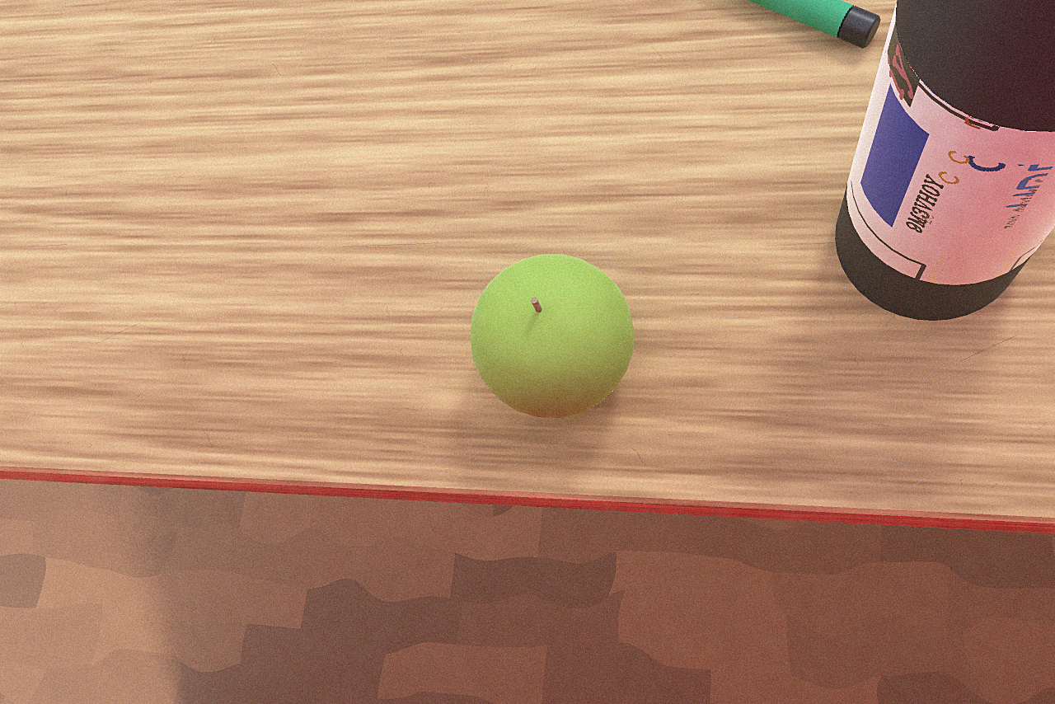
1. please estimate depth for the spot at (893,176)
around 31.7 cm
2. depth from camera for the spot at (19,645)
around 125.7 cm
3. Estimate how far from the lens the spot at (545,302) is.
around 36.5 cm
